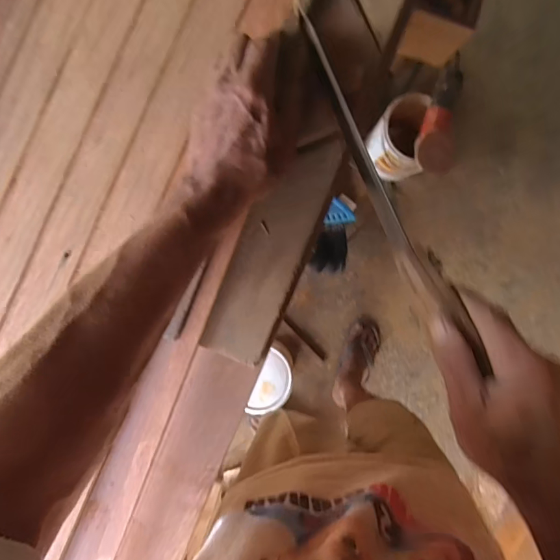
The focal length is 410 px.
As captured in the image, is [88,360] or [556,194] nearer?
[88,360]

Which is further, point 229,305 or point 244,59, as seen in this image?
point 229,305

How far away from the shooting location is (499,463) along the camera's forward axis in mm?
267

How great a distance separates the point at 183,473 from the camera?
39.2 cm

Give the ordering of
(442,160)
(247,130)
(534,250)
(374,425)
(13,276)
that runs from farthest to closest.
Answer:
(534,250) > (442,160) > (374,425) > (13,276) > (247,130)

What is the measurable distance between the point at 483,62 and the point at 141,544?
159.2cm

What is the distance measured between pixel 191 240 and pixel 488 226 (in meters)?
1.199

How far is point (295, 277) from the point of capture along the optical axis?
0.380 metres

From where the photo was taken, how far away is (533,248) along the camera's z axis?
125.9 centimetres

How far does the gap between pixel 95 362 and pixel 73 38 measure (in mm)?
364

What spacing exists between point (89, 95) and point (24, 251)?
170mm

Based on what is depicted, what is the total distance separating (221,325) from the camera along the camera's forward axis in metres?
0.370

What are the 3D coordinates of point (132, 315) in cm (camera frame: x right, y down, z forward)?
(-9.0, 2.2, 25.1)

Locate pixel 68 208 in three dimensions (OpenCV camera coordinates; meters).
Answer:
(-0.212, -0.071, 0.413)

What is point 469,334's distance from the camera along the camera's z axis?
29.0 centimetres

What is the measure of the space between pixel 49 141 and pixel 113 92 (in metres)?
0.082

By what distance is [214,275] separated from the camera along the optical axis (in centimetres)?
35.8

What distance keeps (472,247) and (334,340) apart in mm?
505

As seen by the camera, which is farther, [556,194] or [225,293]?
[556,194]

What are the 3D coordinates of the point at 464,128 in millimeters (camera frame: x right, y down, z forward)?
(559, -460, 1251)

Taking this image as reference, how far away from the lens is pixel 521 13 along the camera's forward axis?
125.6 cm

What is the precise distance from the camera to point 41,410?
0.206m

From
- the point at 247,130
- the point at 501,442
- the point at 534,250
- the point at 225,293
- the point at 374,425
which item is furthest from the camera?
the point at 534,250
